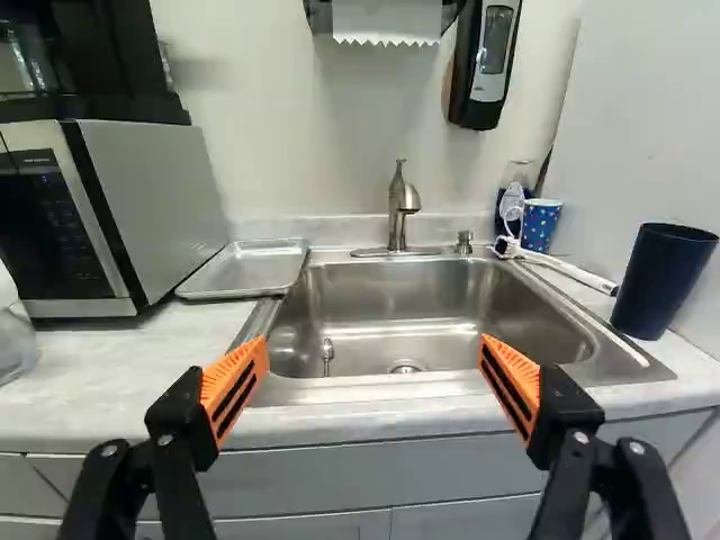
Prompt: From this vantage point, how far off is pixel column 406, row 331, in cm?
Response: around 76 cm

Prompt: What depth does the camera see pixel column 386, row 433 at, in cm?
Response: around 32 cm

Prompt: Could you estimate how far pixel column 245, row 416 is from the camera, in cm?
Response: around 31 cm

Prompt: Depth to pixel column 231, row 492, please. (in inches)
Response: around 14 in

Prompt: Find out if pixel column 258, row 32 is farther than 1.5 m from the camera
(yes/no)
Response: no

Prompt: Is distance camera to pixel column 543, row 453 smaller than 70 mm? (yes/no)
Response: no

